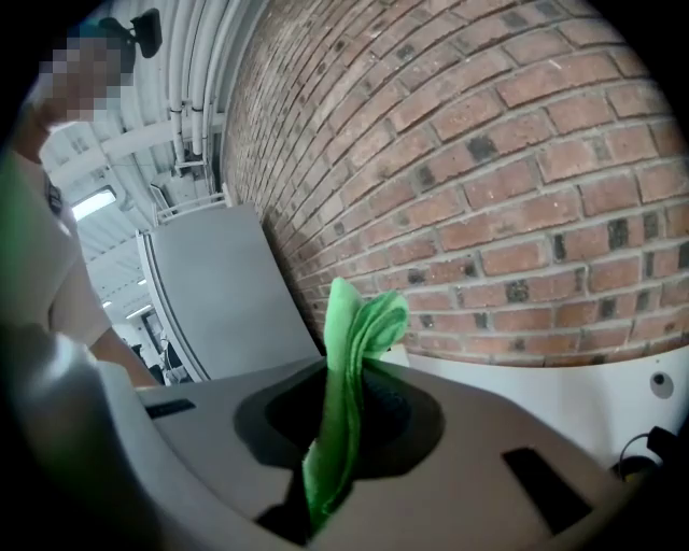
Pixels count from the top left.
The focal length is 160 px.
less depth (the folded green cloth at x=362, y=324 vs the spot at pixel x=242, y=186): the folded green cloth at x=362, y=324
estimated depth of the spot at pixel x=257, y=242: 27.0 inches
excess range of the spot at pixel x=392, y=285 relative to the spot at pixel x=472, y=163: 8.2 inches
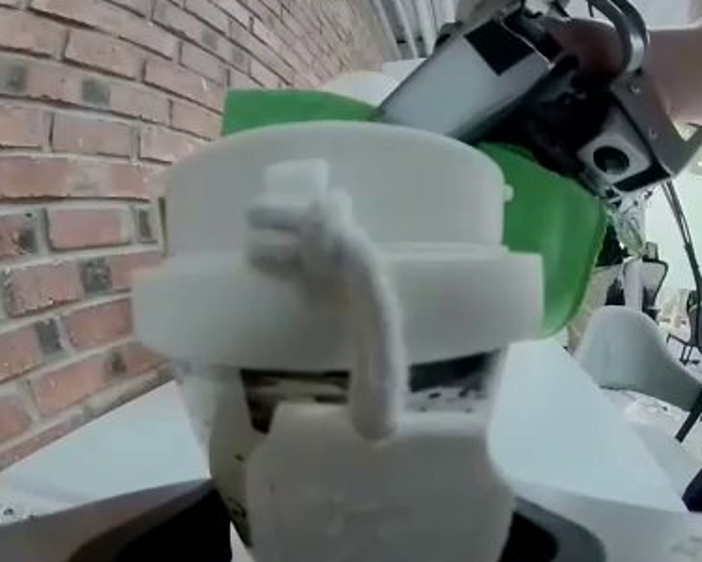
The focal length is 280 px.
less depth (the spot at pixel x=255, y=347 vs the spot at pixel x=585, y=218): the spot at pixel x=255, y=347
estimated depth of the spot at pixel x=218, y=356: 2.6 inches
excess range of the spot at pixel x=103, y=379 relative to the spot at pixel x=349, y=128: 7.8 inches
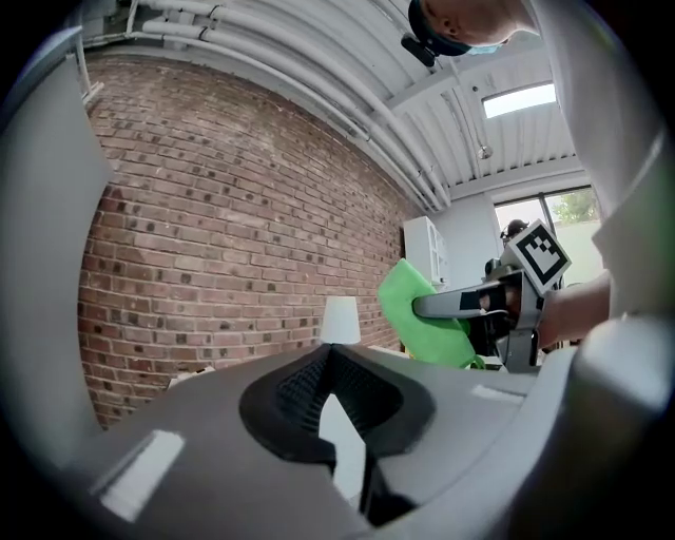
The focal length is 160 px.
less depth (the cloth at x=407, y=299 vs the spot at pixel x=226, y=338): the cloth at x=407, y=299
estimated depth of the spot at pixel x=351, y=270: 43.2 inches
